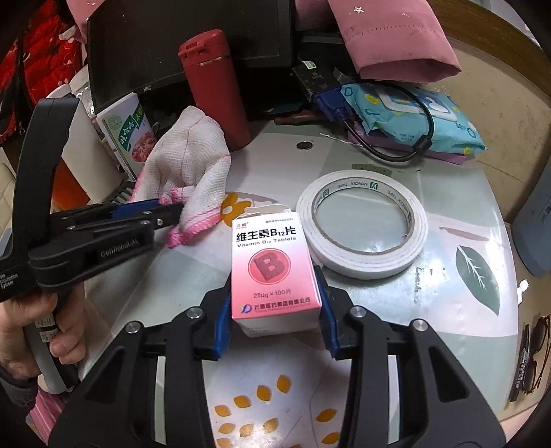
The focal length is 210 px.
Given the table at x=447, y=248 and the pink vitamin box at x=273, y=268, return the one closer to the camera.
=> The pink vitamin box is in front.
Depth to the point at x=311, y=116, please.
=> Its depth is about 26.3 cm.
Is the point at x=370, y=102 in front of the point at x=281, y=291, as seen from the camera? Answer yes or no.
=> No.
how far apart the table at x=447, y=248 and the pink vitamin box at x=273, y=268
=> They're about 13.4 cm apart.
